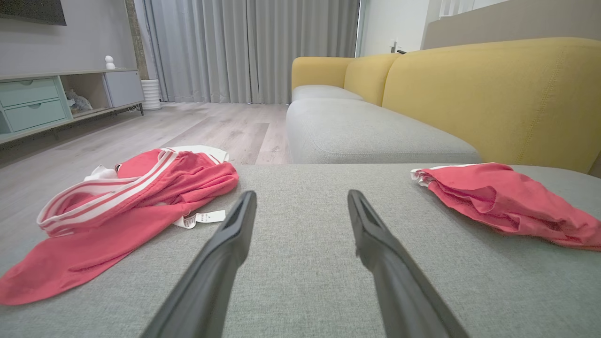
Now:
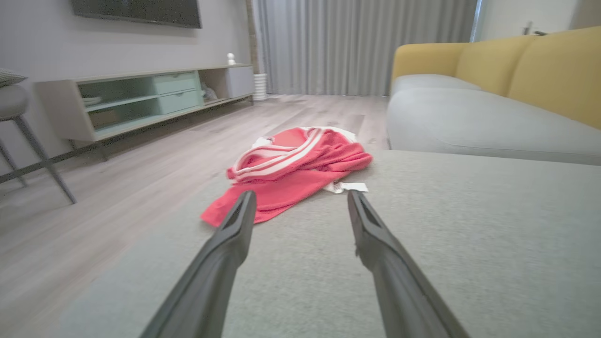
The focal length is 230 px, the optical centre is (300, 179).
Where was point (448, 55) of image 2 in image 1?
[336, 68]
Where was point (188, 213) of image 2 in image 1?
out of view
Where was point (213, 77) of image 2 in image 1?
[85, 84]
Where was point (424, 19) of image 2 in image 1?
[315, 34]
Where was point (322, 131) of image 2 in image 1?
[175, 155]
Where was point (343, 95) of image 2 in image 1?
[248, 103]
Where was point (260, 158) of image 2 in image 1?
[85, 198]
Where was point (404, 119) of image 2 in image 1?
[296, 129]
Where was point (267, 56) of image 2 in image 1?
[158, 60]
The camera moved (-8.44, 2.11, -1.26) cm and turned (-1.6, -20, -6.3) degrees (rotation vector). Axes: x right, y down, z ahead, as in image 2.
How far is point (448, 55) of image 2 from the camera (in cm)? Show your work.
In image 1: (336, 68)
Lens distortion: small
Without the rotation = (336, 68) rotated by (1.6, 20, 6.3) degrees = (443, 54)
Parallax in x = 443 - 448 = -5 px, too small to triangulate
Depth ~ 232.9 cm
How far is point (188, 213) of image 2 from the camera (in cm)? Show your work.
In image 1: out of view, so can't triangulate
Depth ~ 30.6 cm
